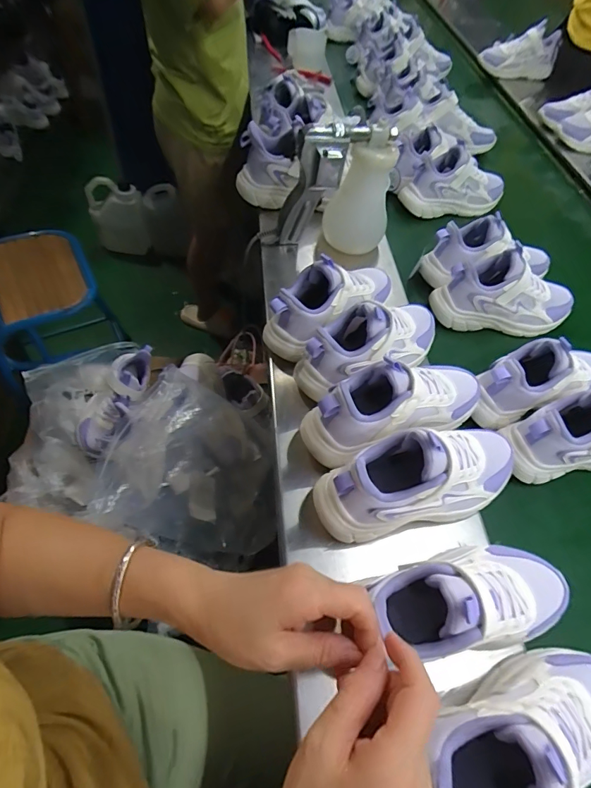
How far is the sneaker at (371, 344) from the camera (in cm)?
53.7
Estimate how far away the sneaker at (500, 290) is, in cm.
67.1
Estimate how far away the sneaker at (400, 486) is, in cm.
44.0
